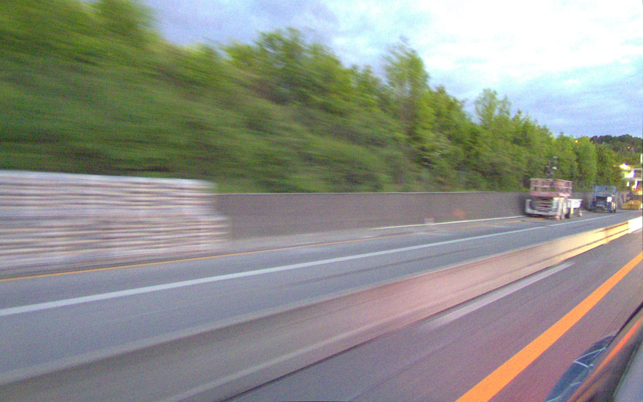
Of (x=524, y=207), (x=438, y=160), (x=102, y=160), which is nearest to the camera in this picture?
(x=102, y=160)

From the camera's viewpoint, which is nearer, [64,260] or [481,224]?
[64,260]

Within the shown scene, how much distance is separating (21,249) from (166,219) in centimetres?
255

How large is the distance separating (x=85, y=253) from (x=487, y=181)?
27.4 meters

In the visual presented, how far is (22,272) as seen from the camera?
20.0ft

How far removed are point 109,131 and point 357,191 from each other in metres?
9.14

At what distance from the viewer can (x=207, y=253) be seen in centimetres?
835

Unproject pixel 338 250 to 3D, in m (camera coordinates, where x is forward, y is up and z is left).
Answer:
(9.23, -1.42, -0.59)

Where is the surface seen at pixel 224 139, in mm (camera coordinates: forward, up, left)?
(12352, 2046, 3451)

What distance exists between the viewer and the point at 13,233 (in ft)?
20.1

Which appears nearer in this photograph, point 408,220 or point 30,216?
point 30,216

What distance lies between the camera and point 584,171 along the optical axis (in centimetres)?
5421

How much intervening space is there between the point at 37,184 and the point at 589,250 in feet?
44.8

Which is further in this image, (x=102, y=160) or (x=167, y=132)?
(x=167, y=132)

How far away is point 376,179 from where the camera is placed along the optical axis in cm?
1789

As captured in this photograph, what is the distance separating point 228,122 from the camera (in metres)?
13.5

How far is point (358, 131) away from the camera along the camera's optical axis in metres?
19.1

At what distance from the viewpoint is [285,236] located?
11.3 m

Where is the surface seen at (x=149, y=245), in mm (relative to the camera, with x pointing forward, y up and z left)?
(7518, -1053, 3798)

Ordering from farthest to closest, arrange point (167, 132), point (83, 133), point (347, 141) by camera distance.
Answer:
point (347, 141)
point (167, 132)
point (83, 133)

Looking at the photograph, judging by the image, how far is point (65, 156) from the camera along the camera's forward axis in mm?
9252

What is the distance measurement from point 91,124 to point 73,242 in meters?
4.23

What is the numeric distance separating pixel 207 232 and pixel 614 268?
9.22 m
